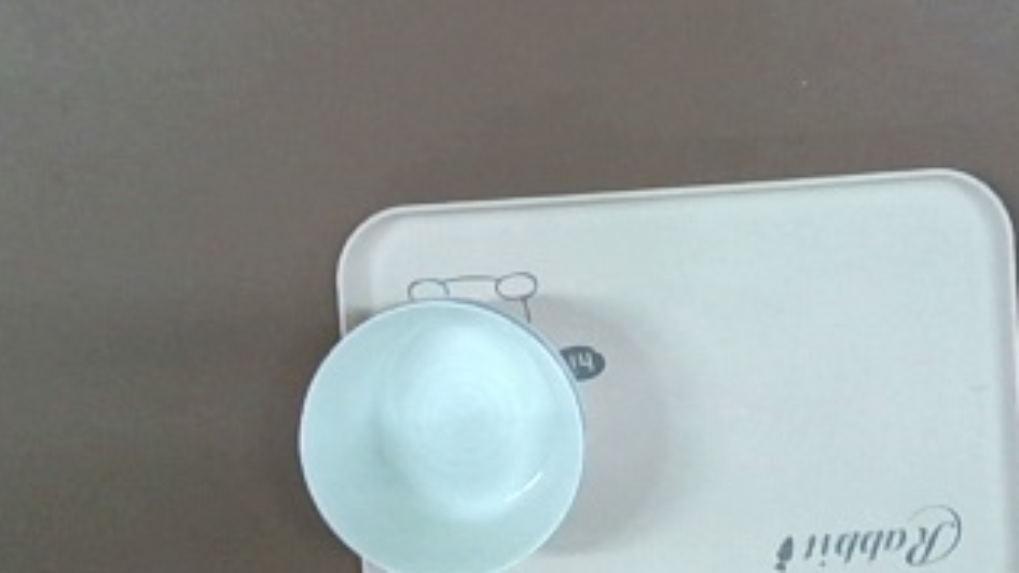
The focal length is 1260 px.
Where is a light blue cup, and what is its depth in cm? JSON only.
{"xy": [438, 428], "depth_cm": 56.4}
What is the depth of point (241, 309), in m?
0.581
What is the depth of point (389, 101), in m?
0.574
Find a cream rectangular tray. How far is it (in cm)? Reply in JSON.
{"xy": [790, 354], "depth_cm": 57.4}
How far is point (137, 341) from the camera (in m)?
0.583
